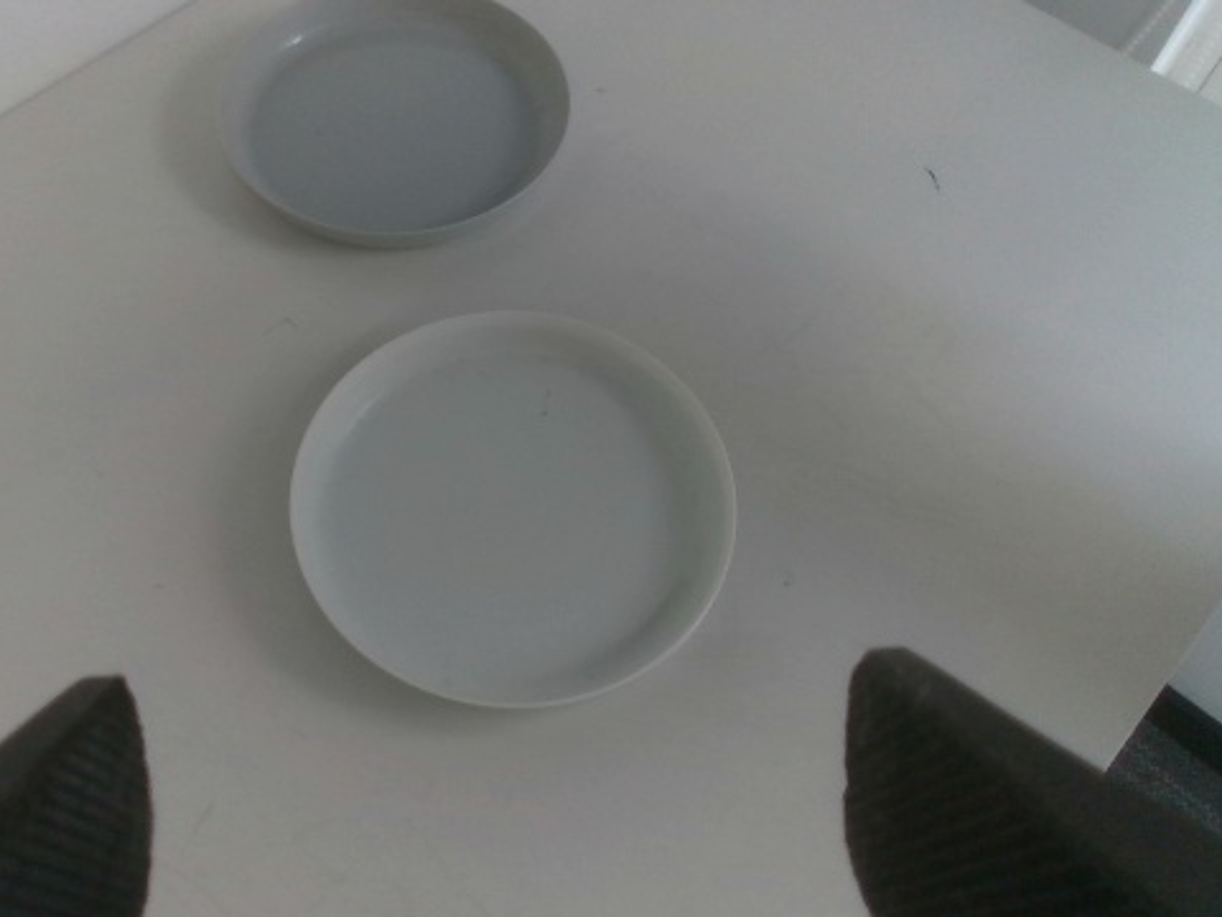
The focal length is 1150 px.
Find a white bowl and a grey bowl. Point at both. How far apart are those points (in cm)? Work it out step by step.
White bowl: pixel (512, 505), depth ≈ 50.6 cm
Grey bowl: pixel (393, 115), depth ≈ 66.9 cm
Offset in the image plane ≈ 22.8 cm
Depth offset = 66.9 - 50.6 = 16.3 cm
Distance = √(offset in the image plane² + depth offset²) = √(22.8² + 16.3²) = 28.0 cm
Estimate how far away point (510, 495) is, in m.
0.51
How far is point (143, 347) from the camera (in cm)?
57.0
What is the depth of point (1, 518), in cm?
51.0
